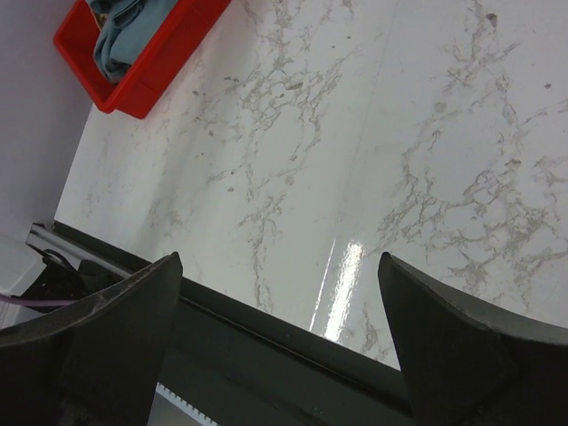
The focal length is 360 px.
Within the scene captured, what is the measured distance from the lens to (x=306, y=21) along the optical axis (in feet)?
1.641

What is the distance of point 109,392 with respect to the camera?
0.291 feet

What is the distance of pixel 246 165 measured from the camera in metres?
0.498

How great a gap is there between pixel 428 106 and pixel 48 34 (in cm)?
72.1

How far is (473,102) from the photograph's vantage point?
0.371 metres

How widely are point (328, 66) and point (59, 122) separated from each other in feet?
1.945

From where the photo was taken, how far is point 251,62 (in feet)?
1.754

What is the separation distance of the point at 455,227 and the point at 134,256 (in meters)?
0.470

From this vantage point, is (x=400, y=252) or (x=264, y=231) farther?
(x=264, y=231)

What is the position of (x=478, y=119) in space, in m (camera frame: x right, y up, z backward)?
(0.202, 0.097, -0.365)

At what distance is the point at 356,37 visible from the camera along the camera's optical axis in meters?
0.455

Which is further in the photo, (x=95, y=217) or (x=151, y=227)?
(x=95, y=217)

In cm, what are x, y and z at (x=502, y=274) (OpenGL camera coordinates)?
(20.4, -5.7, -32.8)

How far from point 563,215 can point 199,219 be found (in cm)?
42.7

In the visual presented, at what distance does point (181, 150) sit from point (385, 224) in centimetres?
34.7

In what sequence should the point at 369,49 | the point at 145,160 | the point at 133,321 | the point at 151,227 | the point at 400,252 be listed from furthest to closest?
the point at 145,160, the point at 151,227, the point at 369,49, the point at 400,252, the point at 133,321

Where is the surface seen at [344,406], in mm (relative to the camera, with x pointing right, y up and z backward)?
(64, -203, -368)

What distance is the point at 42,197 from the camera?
739mm

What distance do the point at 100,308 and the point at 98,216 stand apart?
62.0 centimetres

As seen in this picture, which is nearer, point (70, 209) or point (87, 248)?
point (87, 248)

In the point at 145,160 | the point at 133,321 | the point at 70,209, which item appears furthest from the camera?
the point at 70,209

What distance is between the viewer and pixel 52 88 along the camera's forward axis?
2.318 ft

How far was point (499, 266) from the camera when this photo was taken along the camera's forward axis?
33.0cm
